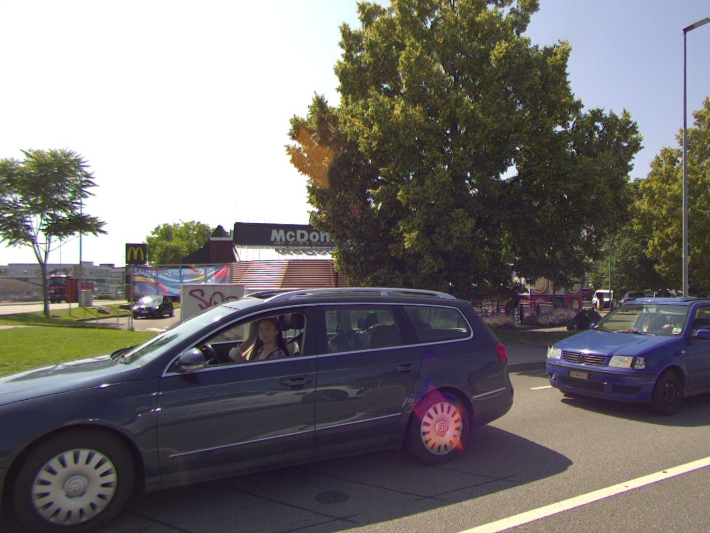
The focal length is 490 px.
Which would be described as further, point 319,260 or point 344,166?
point 319,260

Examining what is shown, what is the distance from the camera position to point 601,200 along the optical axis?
12570mm

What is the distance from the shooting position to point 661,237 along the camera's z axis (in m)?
25.6

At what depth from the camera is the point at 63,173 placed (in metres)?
29.6

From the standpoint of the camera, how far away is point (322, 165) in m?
14.4

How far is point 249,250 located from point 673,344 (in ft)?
76.6

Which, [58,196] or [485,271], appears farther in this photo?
[58,196]

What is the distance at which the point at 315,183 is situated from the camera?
1552 cm

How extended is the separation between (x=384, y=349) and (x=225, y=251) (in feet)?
84.2

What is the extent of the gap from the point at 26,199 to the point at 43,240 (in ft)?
7.28

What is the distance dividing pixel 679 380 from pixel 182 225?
76.5 metres

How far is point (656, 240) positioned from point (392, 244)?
64.9 feet

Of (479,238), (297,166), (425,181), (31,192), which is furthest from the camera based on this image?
(31,192)

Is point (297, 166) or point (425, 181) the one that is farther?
point (297, 166)

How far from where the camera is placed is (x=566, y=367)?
20.5 ft

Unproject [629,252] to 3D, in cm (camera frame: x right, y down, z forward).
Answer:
(2018, -101, 3509)

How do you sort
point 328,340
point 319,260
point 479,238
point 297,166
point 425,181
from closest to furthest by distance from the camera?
1. point 328,340
2. point 425,181
3. point 479,238
4. point 297,166
5. point 319,260

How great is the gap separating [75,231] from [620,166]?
28.6 meters

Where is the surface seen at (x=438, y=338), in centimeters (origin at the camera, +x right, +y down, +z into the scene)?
(75, 62, 435)

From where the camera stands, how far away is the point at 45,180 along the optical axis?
89.0 ft

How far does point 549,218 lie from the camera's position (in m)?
12.7

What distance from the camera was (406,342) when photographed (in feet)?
13.9

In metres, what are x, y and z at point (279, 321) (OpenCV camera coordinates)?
(-0.66, 0.47, 4.44)
